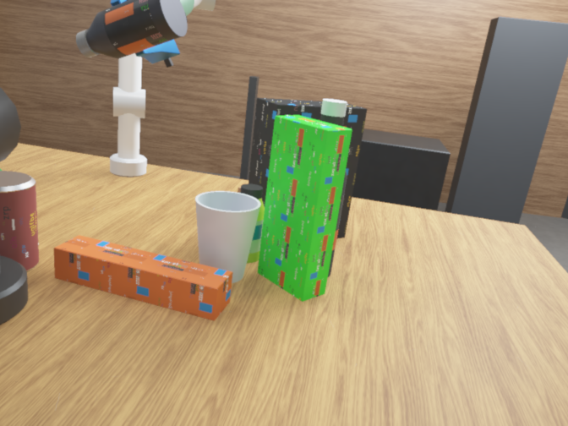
Seen from the camera, the spot at (29, 259) lies at a depth of 57.3 centimetres.
Between the box at pixel (144, 276) and the spot at (355, 152), the one that comes first in depth is the box at pixel (144, 276).
The bottle at pixel (133, 28) lies at a distance from the box at pixel (144, 276) of about 27.2 centimetres.
The distance separating the cup at pixel (226, 230) and the spot at (355, 152) is roughly 28.3 centimetres.
